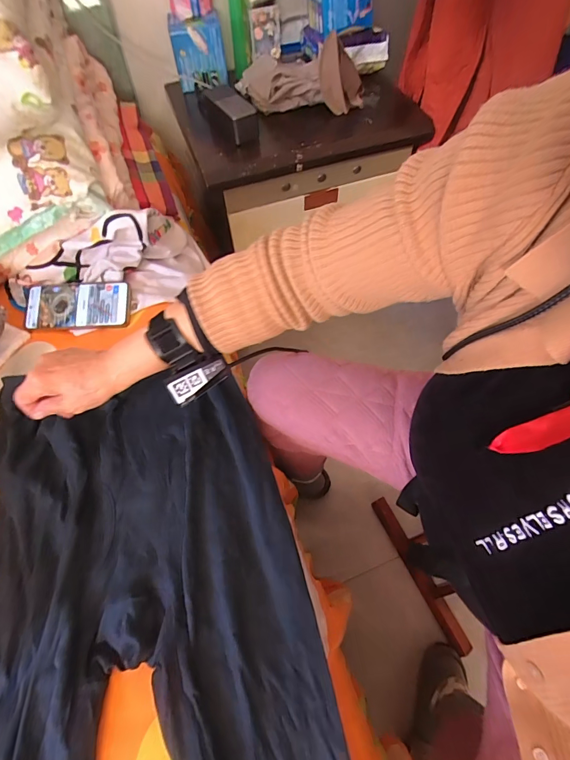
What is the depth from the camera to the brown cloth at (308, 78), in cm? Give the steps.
Edges: (235, 84), (361, 84)
Actual span across the view ~ 28.3 cm
Span in the image = 361 - 235 = 126 px
Focal length ~ 350 px
Distance = focal length * actual span / span in the image = 350 * 28.3 / 126 = 78.6 cm
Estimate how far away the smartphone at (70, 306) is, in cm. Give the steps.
Edges: (25, 307), (129, 305)
Actual span across the view ~ 16.6 cm
Span in the image = sqrt((129 - 25)**2 + (307 - 305)**2) = 104 px
Distance = focal length * actual span / span in the image = 350 * 16.6 / 104 = 55.9 cm
